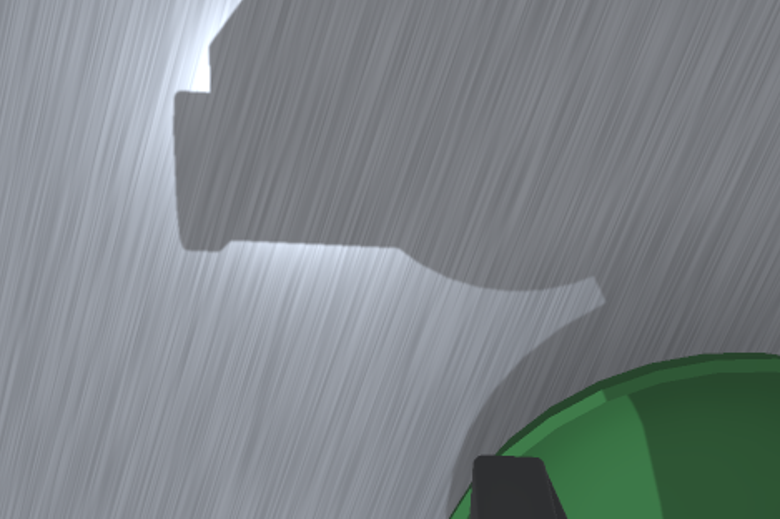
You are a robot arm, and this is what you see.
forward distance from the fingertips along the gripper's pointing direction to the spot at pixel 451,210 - 103 millimeters
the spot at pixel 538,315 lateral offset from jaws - 58 millimeters right
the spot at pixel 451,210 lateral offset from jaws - 35 millimeters right
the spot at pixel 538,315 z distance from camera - 216 millimeters
